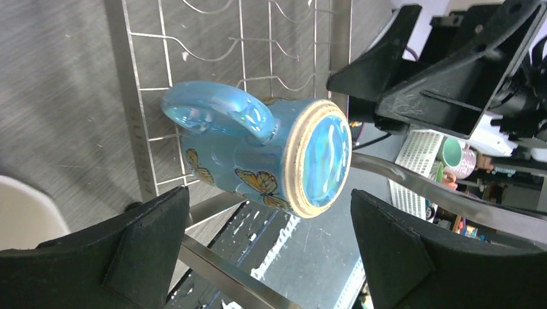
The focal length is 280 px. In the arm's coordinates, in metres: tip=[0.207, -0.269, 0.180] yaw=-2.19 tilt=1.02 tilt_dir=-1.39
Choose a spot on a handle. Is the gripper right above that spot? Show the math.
Handle: at (204, 105)
Spot straight below the gripper: (137, 150)
Offset right in the picture ≈ -0.009 m (measured parallel to the ground, though from here the point appears right of the landing spot)
Offset up in the picture ≈ 0.044 m
Picture right, in the arm's axes = (cos(yaw), sin(yaw)) = (cos(-2.19), sin(-2.19)) = (-0.580, -0.814)
Picture up, in the arm's axes = (-sin(yaw), cos(yaw)) = (0.814, -0.580)
Move = offset right × picture right + offset up × picture up = -0.009 × (-0.580, -0.814) + 0.044 × (0.814, -0.580) = (0.041, -0.018) m
Goal = tip + move = (0.207, -0.269) + (0.041, -0.018) = (0.248, -0.287) m
Length of the move = √(0.041² + (-0.018)²) = 0.045 m
Lined up (within 0.02 m)? 0.045 ≥ 0.02, so no
